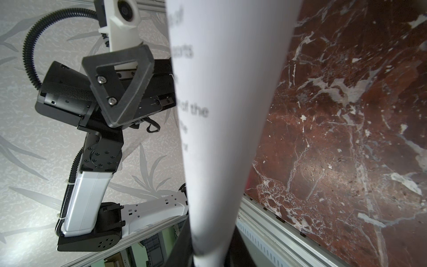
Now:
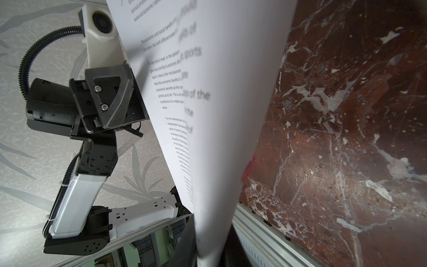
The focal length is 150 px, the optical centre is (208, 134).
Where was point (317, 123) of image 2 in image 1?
[336, 115]
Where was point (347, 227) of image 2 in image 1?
[370, 222]
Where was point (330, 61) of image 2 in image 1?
[350, 50]
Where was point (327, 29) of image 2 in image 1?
[347, 17]
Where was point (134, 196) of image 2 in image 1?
[143, 195]
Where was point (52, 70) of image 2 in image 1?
hidden
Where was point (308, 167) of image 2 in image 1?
[326, 162]
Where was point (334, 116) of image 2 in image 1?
[355, 107]
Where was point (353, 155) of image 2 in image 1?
[376, 148]
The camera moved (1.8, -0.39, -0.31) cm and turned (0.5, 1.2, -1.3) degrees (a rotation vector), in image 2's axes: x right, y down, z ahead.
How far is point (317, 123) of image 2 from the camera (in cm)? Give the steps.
Same point in image 1: (336, 115)
Lens distortion: small
Corrected for the turn = (336, 115) rotated by (-0.5, -1.2, 1.3) degrees = (331, 119)
Parallax in x = 331 - 317 = 14 px
Pixels from centre = 331 - 208 = 123 px
Depth = (focal length · move right - pixels from centre · move ahead) / parallax = (150 · 1.8 - 123 · (-0.31)) / 14 = (270 - (-38.13)) / 14 = 308.13 / 14 = 22.0 cm
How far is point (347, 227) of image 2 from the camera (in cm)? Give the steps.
Same point in image 1: (370, 222)
Lens distortion: small, but non-square pixels can throw off triangulation
Depth by eye ≈ 21.4 cm
